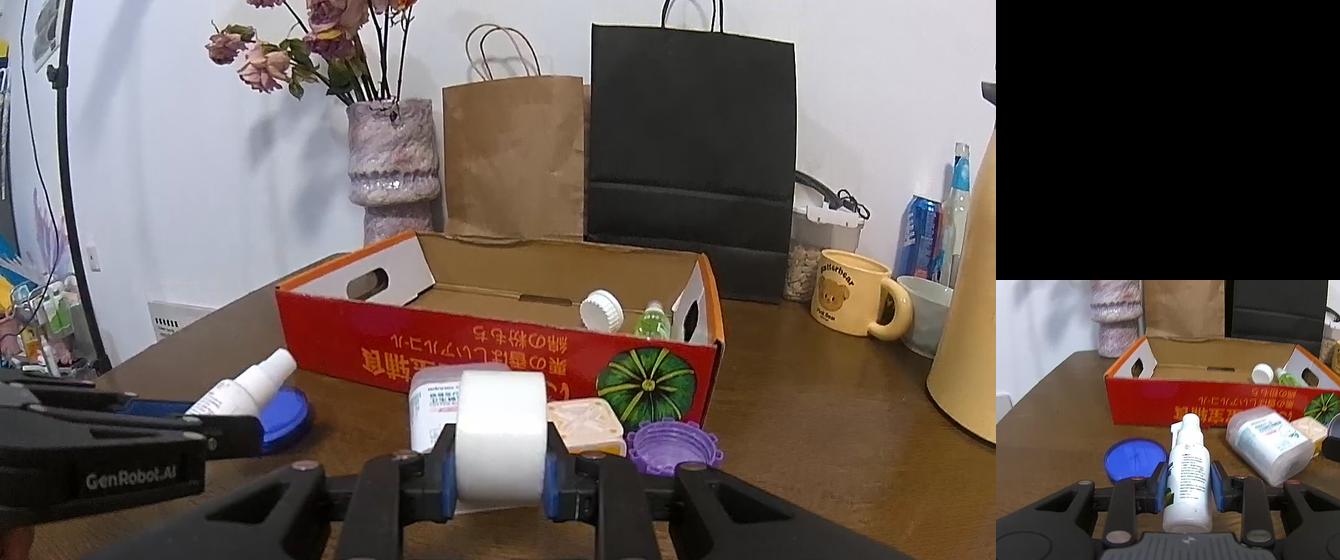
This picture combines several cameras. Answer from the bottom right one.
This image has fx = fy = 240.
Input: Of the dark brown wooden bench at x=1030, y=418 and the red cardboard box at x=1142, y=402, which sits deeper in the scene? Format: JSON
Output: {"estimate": "dark brown wooden bench"}
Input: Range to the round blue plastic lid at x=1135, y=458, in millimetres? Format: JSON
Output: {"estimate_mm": 246}
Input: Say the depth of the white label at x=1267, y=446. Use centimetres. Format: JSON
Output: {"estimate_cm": 21.5}
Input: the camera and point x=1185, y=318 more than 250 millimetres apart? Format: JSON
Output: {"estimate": true}
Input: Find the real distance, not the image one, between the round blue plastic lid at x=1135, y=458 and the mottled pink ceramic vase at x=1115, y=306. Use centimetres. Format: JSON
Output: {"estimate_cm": 39.7}
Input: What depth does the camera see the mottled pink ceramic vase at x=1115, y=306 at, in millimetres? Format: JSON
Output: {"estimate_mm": 495}
